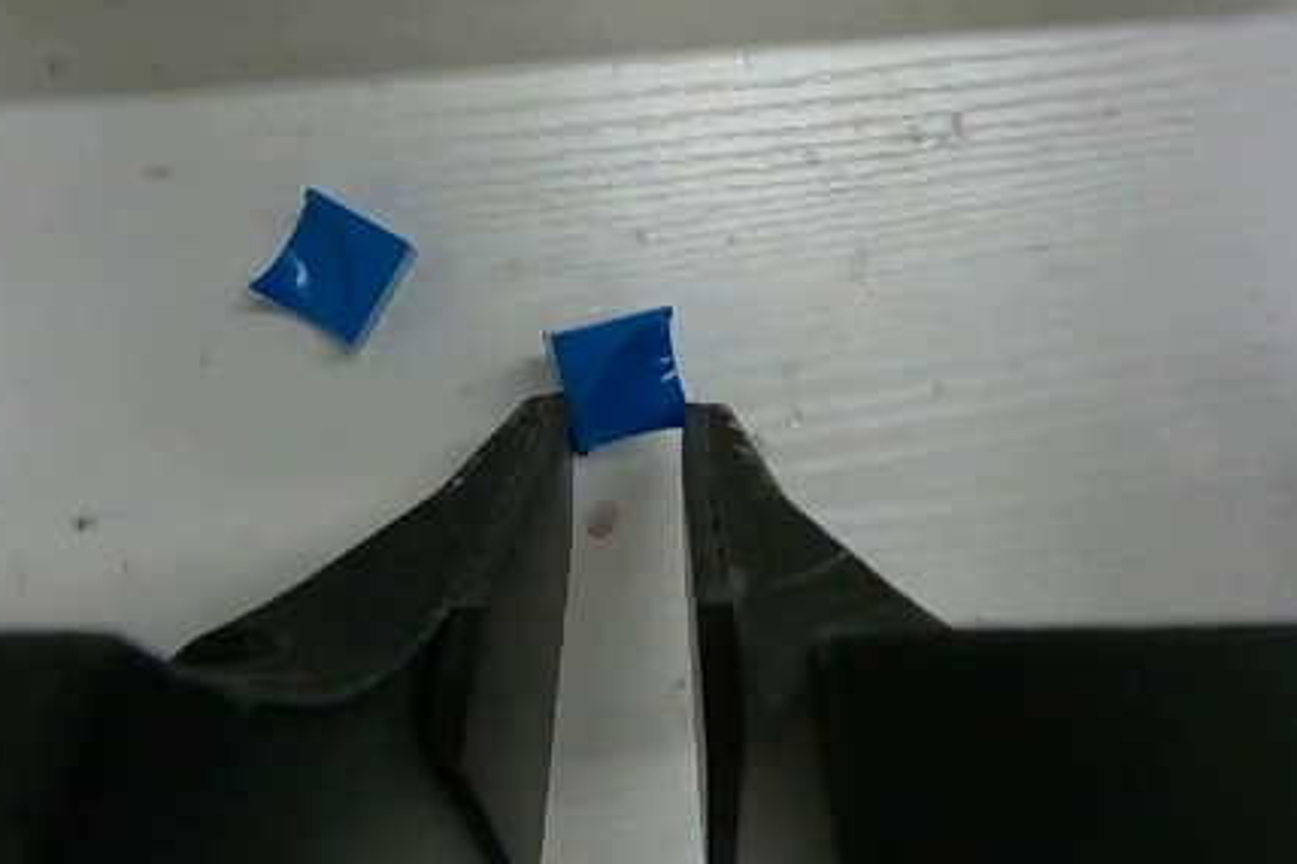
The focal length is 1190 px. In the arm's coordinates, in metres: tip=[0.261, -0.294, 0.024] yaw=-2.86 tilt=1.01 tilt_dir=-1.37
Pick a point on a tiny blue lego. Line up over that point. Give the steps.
Tiny blue lego: at (337, 268)
Spot straight below the gripper: (643, 428)
Error right in the image ≈ -0.041 m
Error up in the image ≈ 0.022 m
Image right, in the arm's axes = (cos(yaw), sin(yaw)) = (cos(-2.86), sin(-2.86)) = (-0.961, -0.278)
Image up, in the arm's axes = (-sin(yaw), cos(yaw)) = (0.278, -0.961)
Move = error right * image right + error up * image up = -0.041 * (-0.961, -0.278) + 0.022 * (0.278, -0.961) = (0.046, -0.010) m
Goal = tip + move = (0.261, -0.294) + (0.046, -0.010) = (0.307, -0.304) m
Length of the move = sqrt(0.046^2 + (-0.010)^2) = 0.047 m
Lined up already (within 0.02 m)? 0.047 >= 0.02, so no
